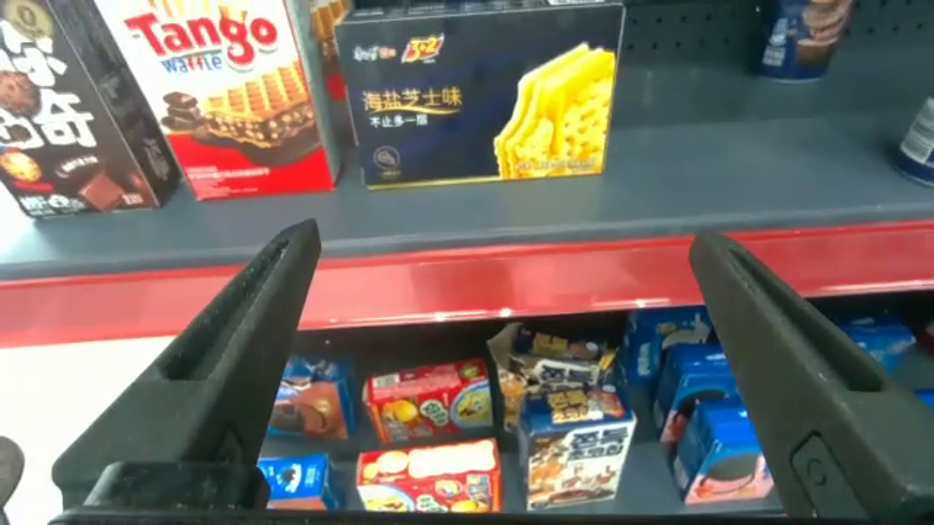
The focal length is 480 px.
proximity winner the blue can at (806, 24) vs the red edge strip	The red edge strip
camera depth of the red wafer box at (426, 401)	23.3in
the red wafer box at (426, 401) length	5.9in
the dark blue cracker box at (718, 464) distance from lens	19.5in
